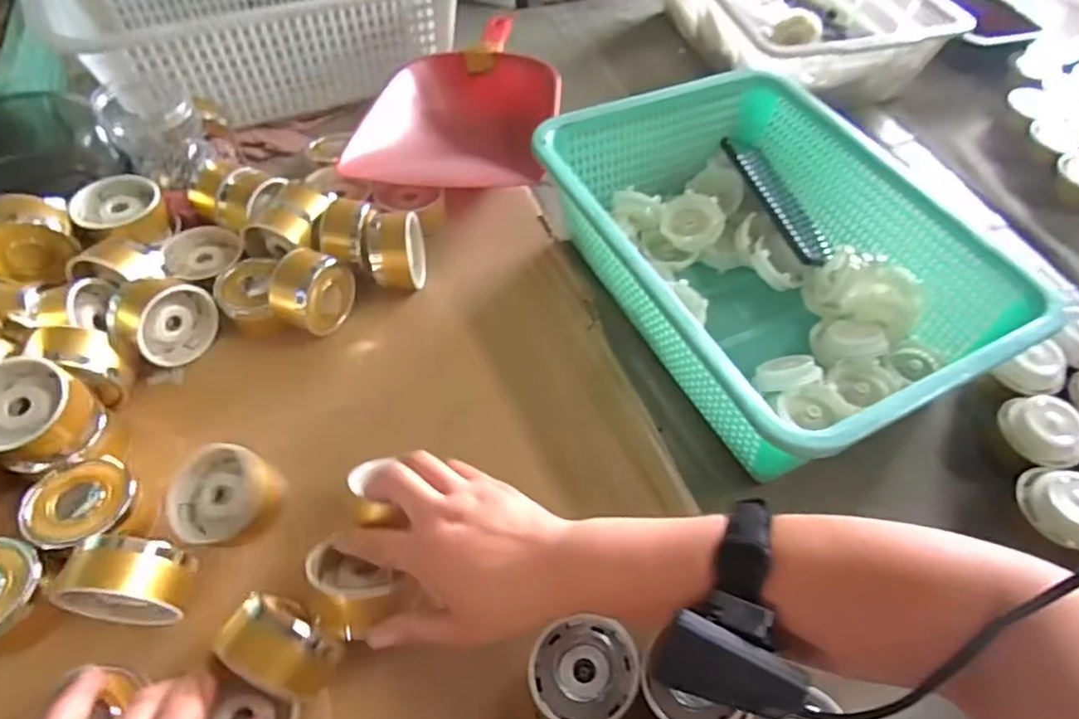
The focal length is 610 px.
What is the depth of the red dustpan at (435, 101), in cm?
71.1
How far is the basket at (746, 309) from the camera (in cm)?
55.5
